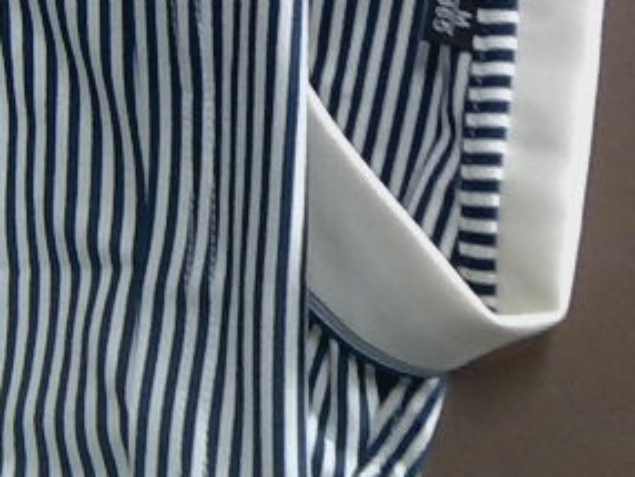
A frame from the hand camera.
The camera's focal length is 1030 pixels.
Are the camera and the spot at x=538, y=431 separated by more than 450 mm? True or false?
False.
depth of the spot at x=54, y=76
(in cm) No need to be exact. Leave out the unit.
29
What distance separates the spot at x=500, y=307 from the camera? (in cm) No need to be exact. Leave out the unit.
25
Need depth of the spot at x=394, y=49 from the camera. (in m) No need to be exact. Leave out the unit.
0.27
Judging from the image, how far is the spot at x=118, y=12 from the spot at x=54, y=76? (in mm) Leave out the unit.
26
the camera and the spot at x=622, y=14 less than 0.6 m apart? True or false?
True.
